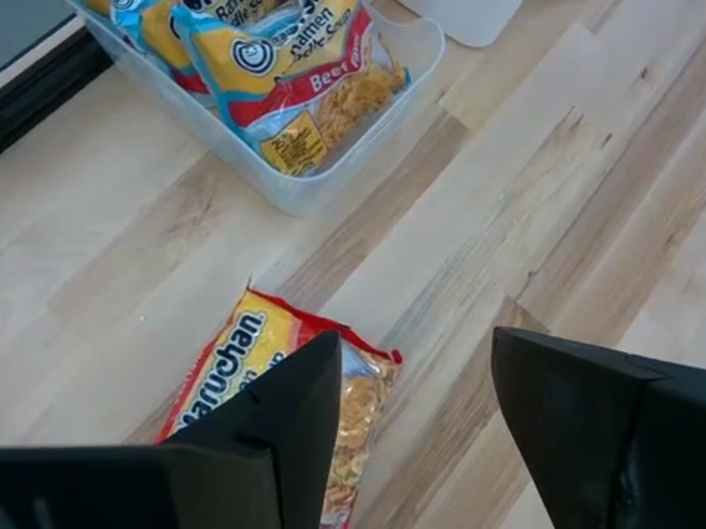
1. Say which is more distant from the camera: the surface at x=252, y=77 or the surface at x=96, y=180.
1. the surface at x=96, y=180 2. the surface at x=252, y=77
1.
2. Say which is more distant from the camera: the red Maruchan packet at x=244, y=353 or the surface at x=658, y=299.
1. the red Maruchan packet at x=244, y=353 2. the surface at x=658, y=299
2.
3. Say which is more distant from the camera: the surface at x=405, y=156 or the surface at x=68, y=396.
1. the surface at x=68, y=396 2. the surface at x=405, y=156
2.
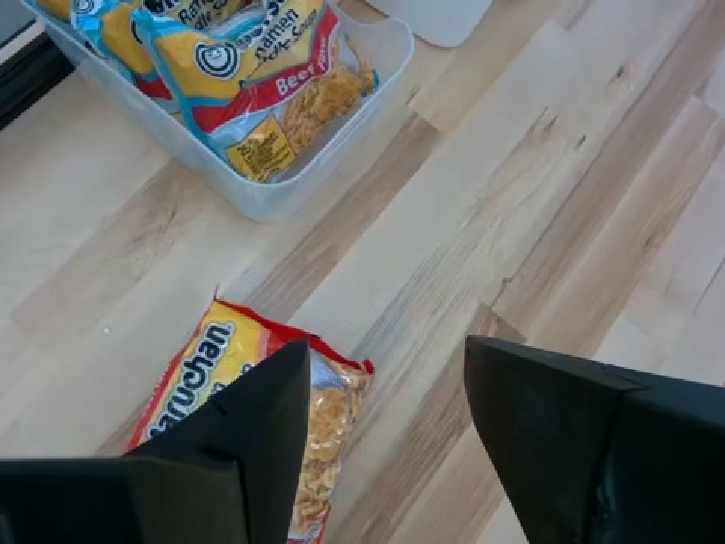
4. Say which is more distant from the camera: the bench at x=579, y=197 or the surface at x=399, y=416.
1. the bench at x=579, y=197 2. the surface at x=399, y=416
1.
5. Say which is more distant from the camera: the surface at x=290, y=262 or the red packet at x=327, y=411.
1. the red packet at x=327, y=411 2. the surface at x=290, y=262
2.
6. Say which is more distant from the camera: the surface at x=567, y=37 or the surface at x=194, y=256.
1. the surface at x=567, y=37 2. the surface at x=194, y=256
1.
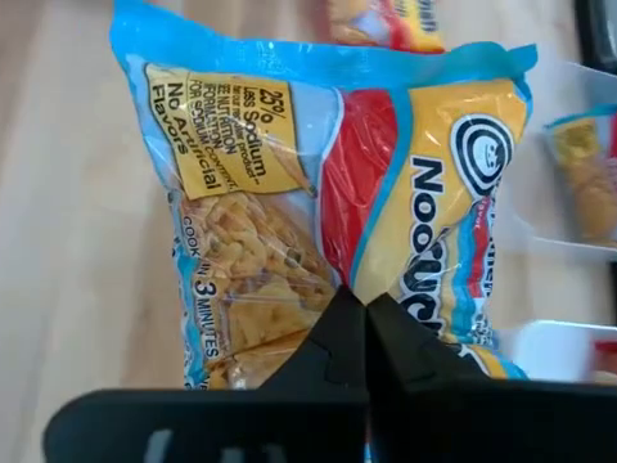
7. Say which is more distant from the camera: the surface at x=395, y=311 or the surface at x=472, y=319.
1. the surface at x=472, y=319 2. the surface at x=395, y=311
1.
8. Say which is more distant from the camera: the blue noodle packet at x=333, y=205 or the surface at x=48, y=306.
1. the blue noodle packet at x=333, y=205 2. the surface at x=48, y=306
2.
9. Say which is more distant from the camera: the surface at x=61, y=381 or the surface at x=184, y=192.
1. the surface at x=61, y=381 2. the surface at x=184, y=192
1.
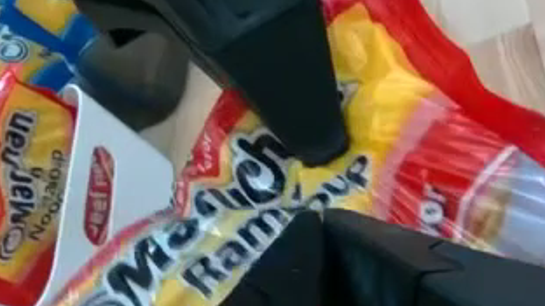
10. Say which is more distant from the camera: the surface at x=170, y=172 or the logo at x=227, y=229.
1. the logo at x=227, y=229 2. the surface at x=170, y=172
2.
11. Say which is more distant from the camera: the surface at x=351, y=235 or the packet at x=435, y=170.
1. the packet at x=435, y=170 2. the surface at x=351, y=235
1.
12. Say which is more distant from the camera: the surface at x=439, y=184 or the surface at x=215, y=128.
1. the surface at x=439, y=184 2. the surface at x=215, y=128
2.
